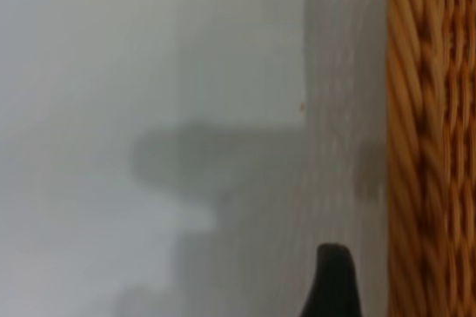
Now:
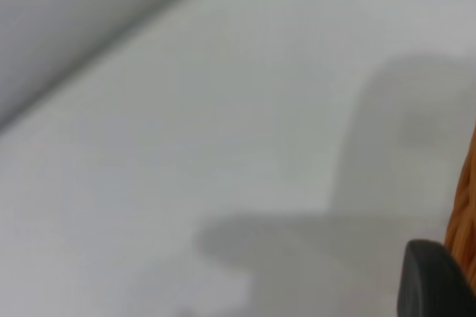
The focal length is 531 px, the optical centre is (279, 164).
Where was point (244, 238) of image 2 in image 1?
[241, 81]
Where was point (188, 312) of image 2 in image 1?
[143, 158]
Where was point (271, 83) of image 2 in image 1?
out of view
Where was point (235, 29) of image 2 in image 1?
out of view
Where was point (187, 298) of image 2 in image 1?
[146, 139]
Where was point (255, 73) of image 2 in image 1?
out of view
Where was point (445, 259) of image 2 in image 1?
on the gripper
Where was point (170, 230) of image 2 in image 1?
[142, 44]
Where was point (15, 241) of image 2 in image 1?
out of view
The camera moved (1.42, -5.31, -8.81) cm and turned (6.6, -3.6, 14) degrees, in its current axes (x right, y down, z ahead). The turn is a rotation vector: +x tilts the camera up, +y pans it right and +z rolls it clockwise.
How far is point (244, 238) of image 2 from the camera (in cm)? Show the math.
In image 1: (241, 81)
Lens distortion: small
Without the rotation = (241, 81) rotated by (-6.6, 3.6, -14) degrees = (263, 150)
Parallax in y = 150 − 238 = -88 px
Pixels from centre = 150 − 164 = -14 px
Depth = (focal length × move down − pixels from centre × move ahead) ÷ parallax = (531 × (-5.31) − (-14) × (-8.81)) ÷ (-88) = (-2819.61 − 123.34) ÷ (-88) = -2942.95 ÷ (-88) = 33.4 cm
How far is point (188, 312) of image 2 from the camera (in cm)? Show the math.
In image 1: (143, 158)
Lens distortion: small
Without the rotation = (143, 158) rotated by (-6.6, 3.6, -14) degrees = (187, 247)
Parallax in y = 247 − 312 = -65 px
Pixels from centre = 247 − 164 = 83 px
Depth = (focal length × move down − pixels from centre × move ahead) ÷ parallax = (531 × (-5.31) − 83 × (-8.81)) ÷ (-65) = (-2819.61 − (-731.23)) ÷ (-65) = -2088.38 ÷ (-65) = 32.1 cm
